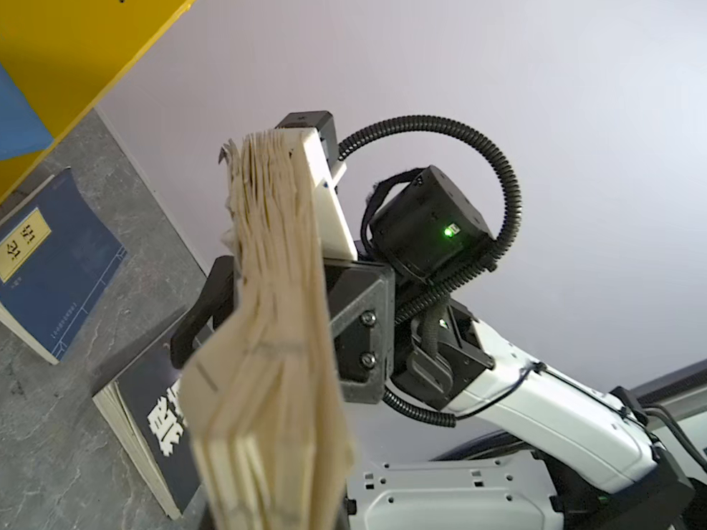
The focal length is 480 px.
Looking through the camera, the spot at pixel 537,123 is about 69.6 cm away.
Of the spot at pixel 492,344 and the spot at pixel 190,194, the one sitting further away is the spot at pixel 190,194.
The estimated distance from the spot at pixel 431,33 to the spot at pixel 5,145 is 54.7 cm.
